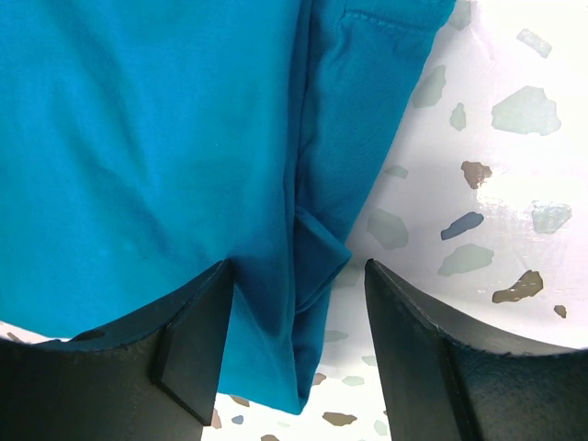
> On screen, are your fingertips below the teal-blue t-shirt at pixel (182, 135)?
yes
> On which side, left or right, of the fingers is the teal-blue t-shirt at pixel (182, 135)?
left
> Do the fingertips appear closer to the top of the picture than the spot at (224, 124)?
no
